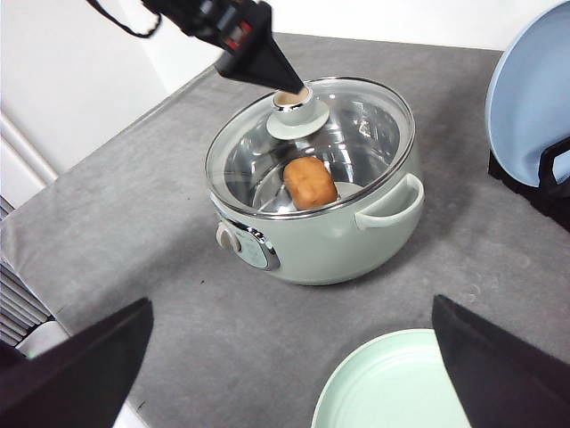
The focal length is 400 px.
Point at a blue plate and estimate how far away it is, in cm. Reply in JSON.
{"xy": [527, 109], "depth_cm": 45.5}
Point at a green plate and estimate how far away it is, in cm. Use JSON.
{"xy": [393, 383], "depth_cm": 37.8}
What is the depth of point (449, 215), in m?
0.503
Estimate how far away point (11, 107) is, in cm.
125.5
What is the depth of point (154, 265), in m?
0.578
